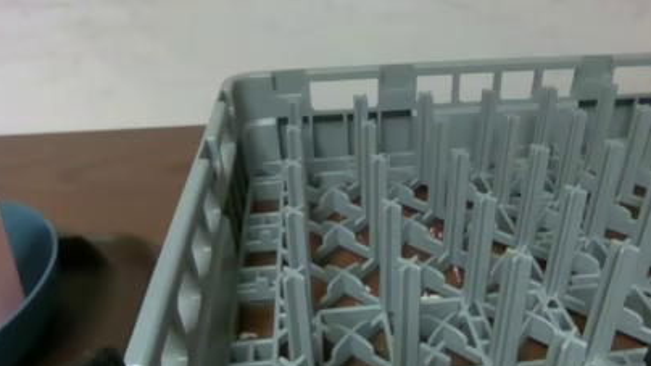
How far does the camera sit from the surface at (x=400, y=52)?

About 58.0 cm

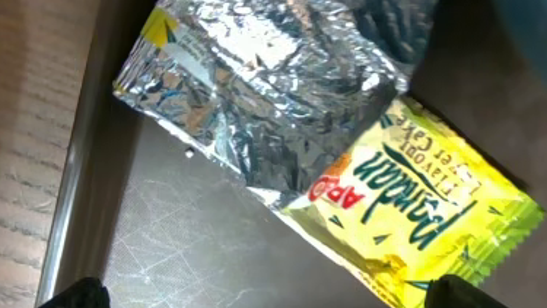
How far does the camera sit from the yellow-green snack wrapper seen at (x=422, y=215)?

About 15.4 cm

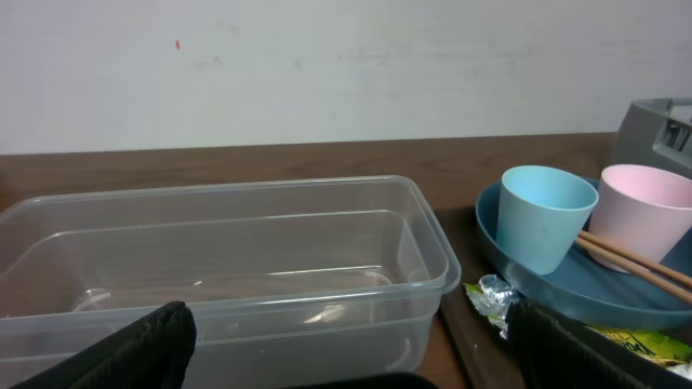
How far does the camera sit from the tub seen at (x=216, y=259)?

About 32.2 cm

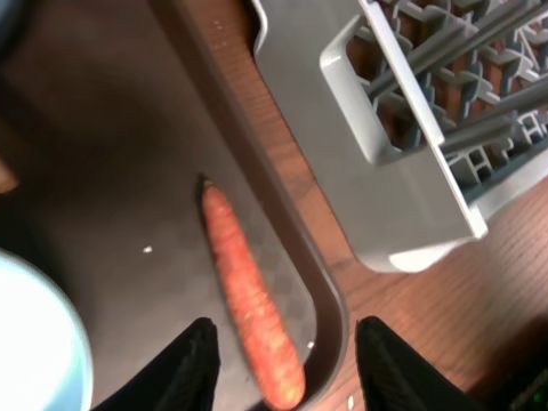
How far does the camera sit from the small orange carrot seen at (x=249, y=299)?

About 19.7 cm

